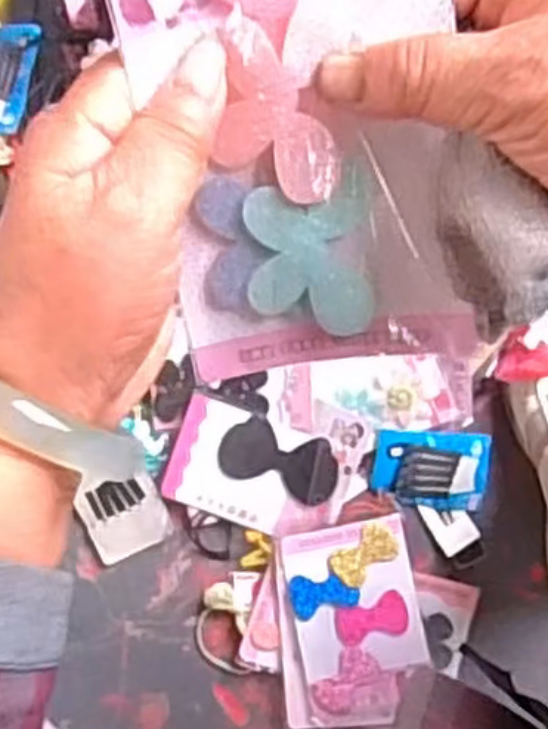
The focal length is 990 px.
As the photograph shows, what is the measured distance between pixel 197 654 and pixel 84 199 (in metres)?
0.585

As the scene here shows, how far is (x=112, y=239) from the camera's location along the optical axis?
25.4 cm

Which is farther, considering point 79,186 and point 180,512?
point 180,512

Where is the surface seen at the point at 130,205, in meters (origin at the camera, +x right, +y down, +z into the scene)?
(-0.037, -0.040, 0.257)

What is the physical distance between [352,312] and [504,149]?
0.072 meters

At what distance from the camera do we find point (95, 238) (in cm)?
25.3

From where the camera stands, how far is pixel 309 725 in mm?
738

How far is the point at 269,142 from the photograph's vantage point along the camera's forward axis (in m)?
0.297

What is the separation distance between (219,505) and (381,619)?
0.501 feet

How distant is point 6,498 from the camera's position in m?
0.265

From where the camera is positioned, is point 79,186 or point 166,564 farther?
point 166,564

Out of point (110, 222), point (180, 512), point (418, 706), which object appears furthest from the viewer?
point (180, 512)

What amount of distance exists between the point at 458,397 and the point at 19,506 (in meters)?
0.530

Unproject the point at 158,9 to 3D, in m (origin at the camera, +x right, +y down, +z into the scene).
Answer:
(-0.031, -0.095, 0.275)

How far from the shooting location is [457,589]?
773mm

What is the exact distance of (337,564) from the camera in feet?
2.476

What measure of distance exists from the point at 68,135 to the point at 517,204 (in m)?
0.123

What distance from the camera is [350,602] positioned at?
75.0 centimetres

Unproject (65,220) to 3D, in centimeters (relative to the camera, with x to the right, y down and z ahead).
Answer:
(-5.3, -3.6, 25.5)

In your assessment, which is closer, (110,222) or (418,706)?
(110,222)

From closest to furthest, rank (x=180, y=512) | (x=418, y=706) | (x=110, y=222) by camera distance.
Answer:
(x=110, y=222) < (x=418, y=706) < (x=180, y=512)

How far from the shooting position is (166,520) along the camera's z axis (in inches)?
30.58

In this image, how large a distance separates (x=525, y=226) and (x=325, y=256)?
2.54 inches
